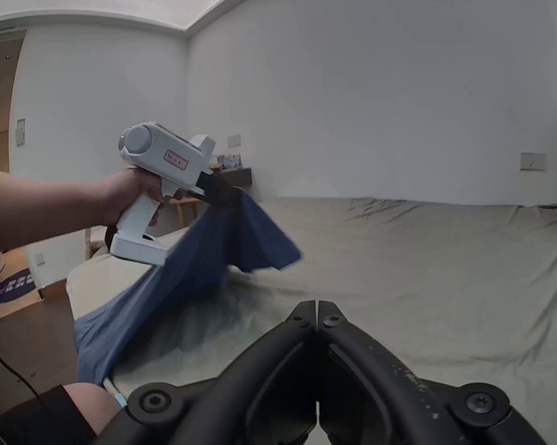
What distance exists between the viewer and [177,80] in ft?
7.171

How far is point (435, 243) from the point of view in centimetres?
66.6

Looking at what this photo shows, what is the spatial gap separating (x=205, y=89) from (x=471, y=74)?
2286mm

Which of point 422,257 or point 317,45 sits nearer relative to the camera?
point 422,257

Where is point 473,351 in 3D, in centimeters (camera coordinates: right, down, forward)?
(30.3, 22.7, 25.5)

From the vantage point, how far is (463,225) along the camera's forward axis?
0.748 metres

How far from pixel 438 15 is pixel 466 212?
1.168m

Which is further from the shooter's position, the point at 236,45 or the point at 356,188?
the point at 236,45

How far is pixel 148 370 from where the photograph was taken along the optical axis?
341mm

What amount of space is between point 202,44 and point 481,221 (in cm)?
286.0

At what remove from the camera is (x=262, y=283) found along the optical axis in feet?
2.030

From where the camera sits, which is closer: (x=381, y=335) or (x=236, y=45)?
(x=381, y=335)

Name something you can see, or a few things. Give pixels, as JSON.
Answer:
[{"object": "shirt", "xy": [200, 269]}]

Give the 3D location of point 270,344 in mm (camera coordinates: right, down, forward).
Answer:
(-4, 43, 77)

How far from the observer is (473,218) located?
2.615ft

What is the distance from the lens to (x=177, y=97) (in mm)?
2232

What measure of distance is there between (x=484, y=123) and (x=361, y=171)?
31.87 inches

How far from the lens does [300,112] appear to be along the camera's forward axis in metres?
1.523
